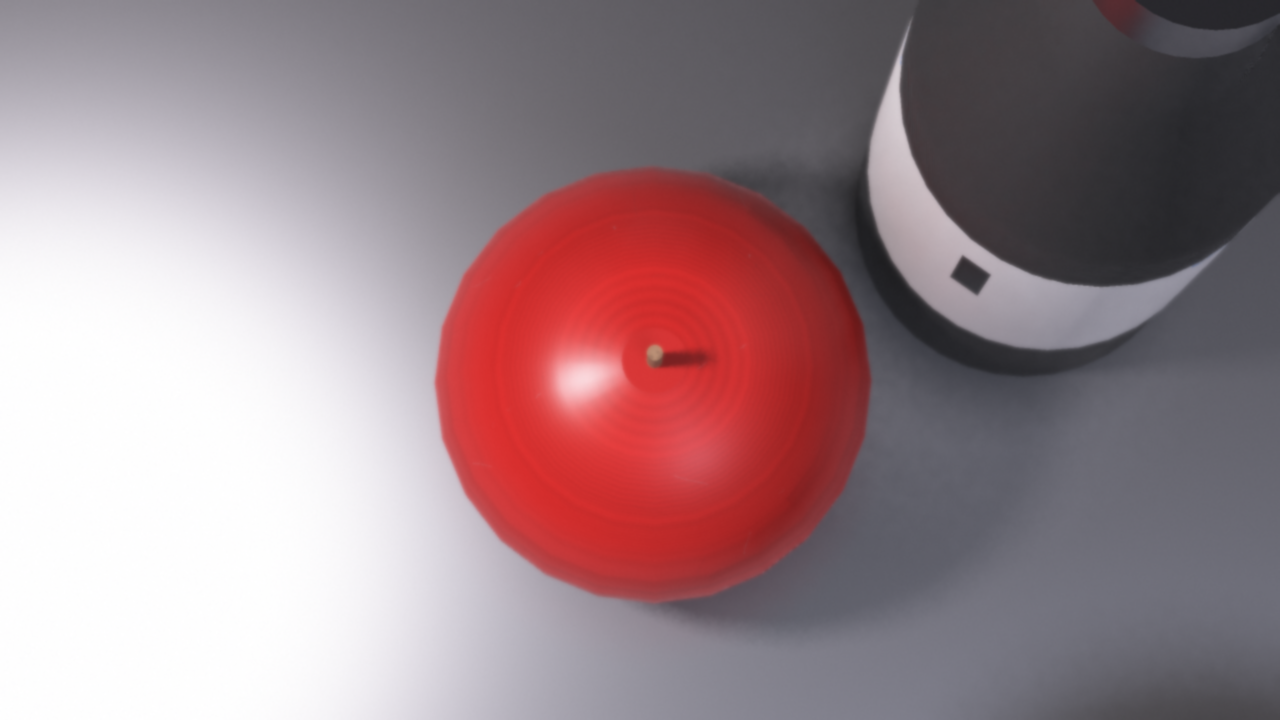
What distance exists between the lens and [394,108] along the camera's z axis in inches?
27.86

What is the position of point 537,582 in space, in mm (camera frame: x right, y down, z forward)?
(-18, 39, 698)

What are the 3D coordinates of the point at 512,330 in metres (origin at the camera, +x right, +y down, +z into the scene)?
(-0.021, -0.005, 0.641)

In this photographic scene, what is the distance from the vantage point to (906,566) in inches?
27.49

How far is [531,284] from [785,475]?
0.05 m

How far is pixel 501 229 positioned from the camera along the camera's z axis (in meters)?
0.66

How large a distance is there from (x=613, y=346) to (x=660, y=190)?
0.102 ft

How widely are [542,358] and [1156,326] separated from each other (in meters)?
0.13

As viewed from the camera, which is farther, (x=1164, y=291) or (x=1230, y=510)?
(x=1230, y=510)

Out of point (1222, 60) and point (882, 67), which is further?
point (882, 67)

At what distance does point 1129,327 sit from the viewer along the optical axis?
65.7cm

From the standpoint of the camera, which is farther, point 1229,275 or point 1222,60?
point 1229,275

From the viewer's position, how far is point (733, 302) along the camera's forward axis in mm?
638

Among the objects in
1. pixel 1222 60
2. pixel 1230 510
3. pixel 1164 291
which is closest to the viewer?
pixel 1222 60

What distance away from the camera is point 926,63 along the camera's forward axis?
1.849 feet

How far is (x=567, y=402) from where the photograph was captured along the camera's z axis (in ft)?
2.08

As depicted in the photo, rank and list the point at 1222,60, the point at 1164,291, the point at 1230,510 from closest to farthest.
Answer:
the point at 1222,60, the point at 1164,291, the point at 1230,510

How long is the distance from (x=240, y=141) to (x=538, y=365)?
97 millimetres

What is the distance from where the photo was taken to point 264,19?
2.328 ft

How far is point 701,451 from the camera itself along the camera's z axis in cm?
63.5

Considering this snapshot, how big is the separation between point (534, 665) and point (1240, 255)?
0.478 feet

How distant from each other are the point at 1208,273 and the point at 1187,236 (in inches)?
5.76

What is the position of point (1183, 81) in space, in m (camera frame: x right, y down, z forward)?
(0.070, -0.036, 0.507)
